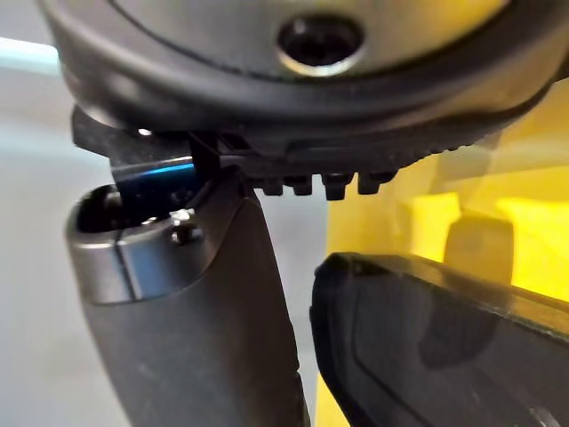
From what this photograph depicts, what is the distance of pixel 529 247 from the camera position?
0.393 feet

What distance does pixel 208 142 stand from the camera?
72 mm

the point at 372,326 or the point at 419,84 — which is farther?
the point at 372,326

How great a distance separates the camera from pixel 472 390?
0.440 feet

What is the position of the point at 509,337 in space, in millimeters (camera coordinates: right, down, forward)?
(96, 52, 116)

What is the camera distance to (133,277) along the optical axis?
45mm

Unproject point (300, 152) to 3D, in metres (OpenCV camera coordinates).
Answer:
(0.003, -0.018, 0.074)

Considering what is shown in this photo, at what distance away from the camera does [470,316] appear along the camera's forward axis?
131 mm

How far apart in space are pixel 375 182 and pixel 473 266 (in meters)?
0.082

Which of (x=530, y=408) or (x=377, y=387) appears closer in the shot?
(x=530, y=408)

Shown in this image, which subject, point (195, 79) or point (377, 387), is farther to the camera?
point (377, 387)

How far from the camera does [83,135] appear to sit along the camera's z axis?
0.213ft

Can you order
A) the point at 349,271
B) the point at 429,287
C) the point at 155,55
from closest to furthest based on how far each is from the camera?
the point at 155,55 < the point at 429,287 < the point at 349,271

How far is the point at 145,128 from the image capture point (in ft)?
0.212

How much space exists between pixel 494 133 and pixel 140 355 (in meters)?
0.166

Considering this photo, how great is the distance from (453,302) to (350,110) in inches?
5.14

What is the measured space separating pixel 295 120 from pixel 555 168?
120 mm

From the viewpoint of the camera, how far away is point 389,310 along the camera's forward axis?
0.603 ft

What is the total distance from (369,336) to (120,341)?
0.616 feet

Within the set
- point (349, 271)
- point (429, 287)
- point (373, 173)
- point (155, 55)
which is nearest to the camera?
point (155, 55)

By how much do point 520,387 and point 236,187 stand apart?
145 millimetres

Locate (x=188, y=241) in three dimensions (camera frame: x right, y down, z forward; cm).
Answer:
(-1.8, 0.4, 4.8)

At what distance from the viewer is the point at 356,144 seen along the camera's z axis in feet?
0.224
